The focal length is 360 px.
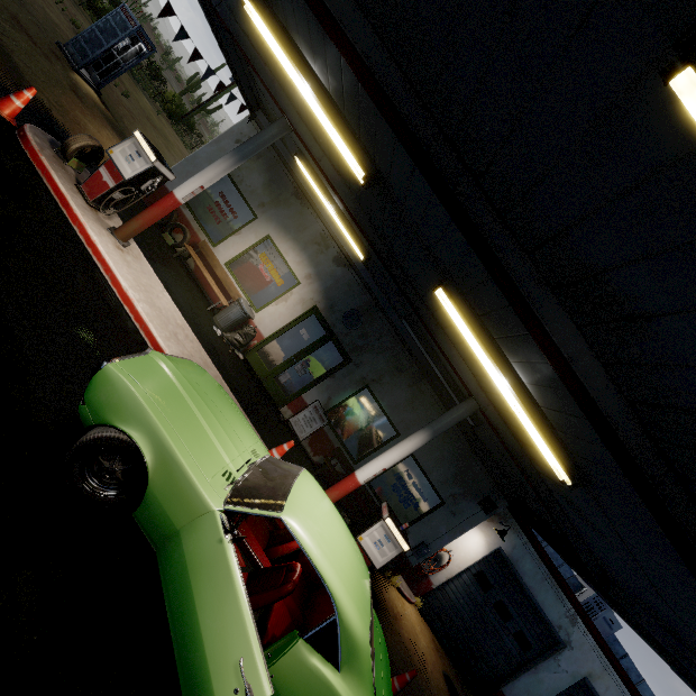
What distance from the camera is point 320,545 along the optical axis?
3.58 meters

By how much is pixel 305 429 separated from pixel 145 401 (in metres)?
6.81

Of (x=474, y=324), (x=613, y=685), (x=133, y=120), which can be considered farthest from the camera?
(x=133, y=120)

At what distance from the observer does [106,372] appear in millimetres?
3350

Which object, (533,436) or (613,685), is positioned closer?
(533,436)

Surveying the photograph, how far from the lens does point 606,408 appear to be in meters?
2.64

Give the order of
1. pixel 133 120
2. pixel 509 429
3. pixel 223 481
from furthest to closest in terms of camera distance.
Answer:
pixel 133 120 → pixel 509 429 → pixel 223 481

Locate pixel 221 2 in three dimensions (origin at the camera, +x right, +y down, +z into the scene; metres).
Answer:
(-2.32, -6.33, 6.68)

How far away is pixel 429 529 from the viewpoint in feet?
33.2

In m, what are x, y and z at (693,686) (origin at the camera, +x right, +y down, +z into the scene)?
(4.20, 4.12, 4.30)

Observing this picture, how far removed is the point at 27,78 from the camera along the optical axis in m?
8.13

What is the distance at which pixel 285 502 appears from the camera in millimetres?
3627

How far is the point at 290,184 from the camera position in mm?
10513

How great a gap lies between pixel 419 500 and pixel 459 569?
2.92 metres

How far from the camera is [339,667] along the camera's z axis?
128 inches

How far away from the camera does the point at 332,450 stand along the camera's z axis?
10.1m

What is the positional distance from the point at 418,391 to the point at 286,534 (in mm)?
6324

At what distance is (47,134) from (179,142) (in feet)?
92.5

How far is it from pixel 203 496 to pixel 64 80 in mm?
13674

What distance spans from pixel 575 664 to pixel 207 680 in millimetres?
13412

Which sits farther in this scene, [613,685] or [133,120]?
[133,120]

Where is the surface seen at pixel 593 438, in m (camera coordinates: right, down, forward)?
(2.42, 0.89, 3.52)

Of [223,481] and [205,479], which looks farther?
[223,481]
